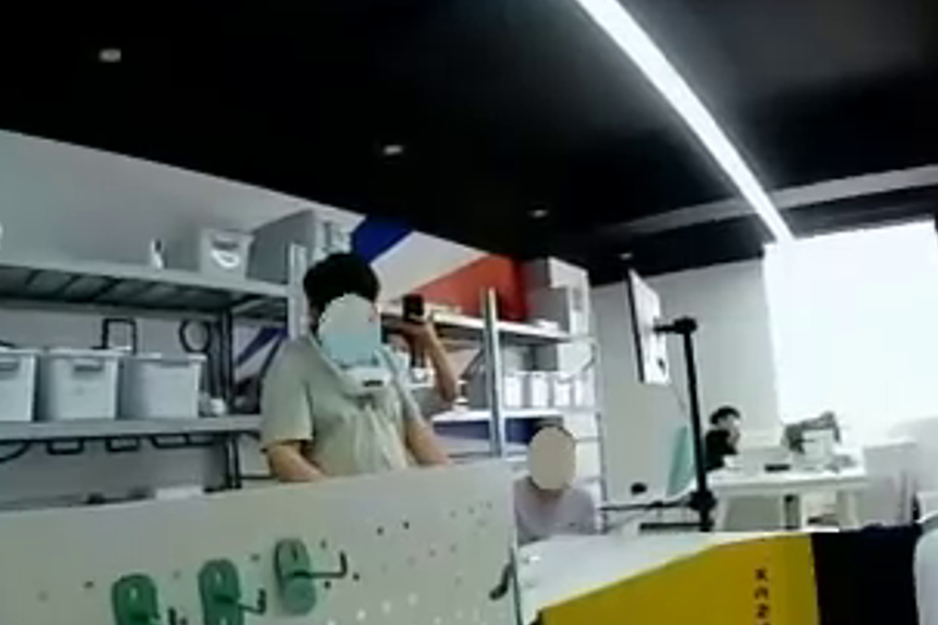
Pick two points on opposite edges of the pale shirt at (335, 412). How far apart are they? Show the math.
Physical span: about 41.3 cm
Opposite edges: (264, 386), (404, 438)
Apparent span = sqrt((404 - 264)^2 + (438 - 386)^2) = 149 px
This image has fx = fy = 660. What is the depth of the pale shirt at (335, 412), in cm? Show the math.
Distance = focal length * physical span / apparent span = 660 * 41.3 / 149 = 182.9 cm
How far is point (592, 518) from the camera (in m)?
2.512
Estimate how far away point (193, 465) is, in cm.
285.8
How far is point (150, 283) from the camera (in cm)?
226.7
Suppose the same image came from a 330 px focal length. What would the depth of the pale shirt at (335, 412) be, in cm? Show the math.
Distance = focal length * physical span / apparent span = 330 * 41.3 / 149 = 91.5 cm
